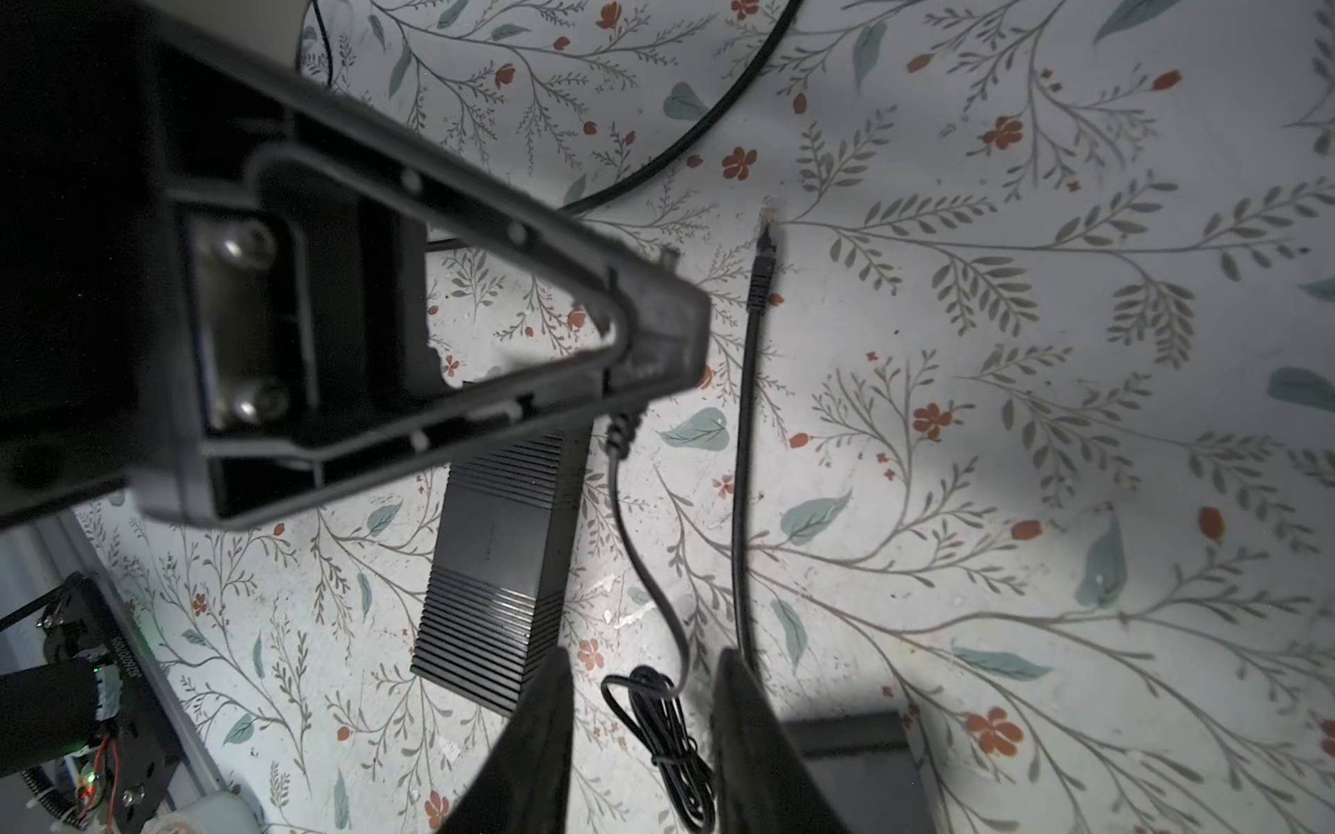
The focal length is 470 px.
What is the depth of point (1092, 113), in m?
0.180
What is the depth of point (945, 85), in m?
0.201
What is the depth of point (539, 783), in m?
0.063
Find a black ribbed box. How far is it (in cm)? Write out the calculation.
Location: (494, 603)
Edge pixels: (435, 549), (567, 575)
Size in pixels = sqrt((567 - 435)^2 + (575 - 549)^2) = 135 px
True size: about 6.9 cm
Distance from the camera = focal length * true size / size in pixels = 470 * 6.9 / 135 = 24.0 cm
